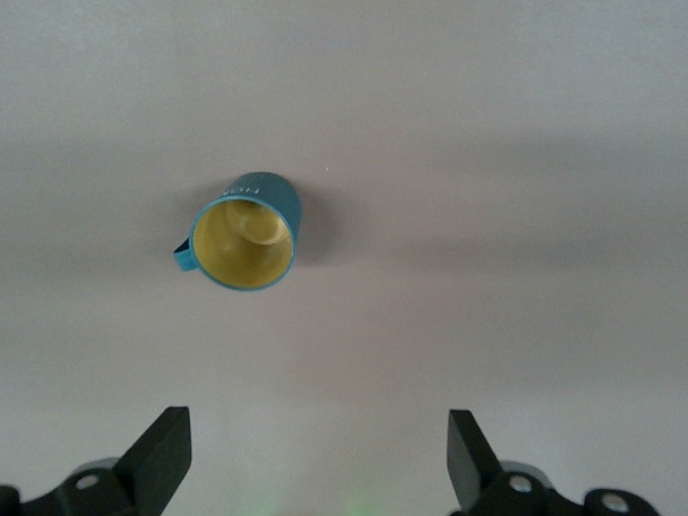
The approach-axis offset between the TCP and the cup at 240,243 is 11.0 inches.
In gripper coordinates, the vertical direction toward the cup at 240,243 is up.
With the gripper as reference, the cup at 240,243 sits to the left.
